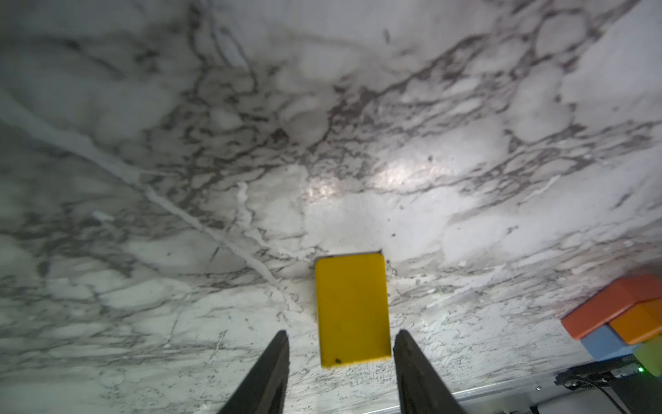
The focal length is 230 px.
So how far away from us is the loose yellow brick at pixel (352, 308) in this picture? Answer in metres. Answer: It's about 0.091 m away.
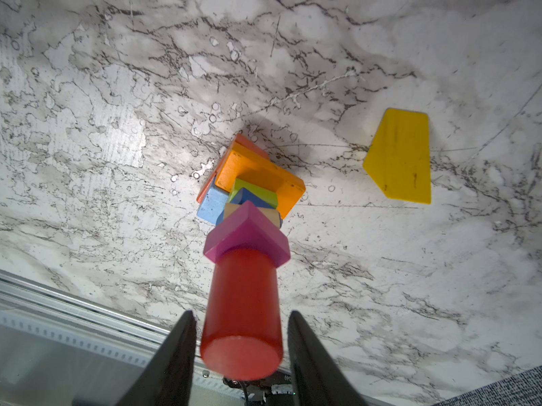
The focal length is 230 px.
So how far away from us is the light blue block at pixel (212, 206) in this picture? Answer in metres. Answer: It's about 0.162 m away.
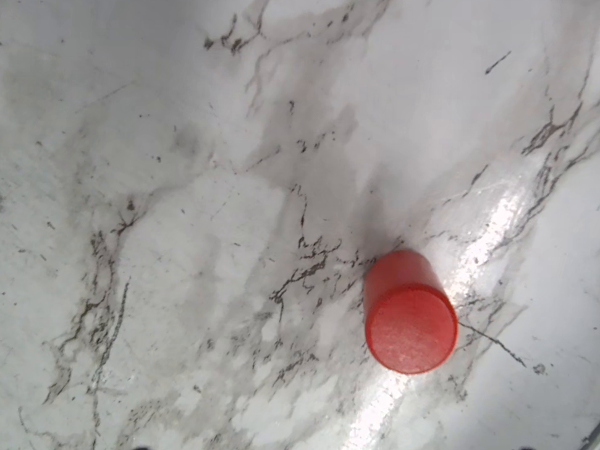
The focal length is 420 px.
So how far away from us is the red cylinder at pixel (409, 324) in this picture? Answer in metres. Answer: It's about 0.128 m away.
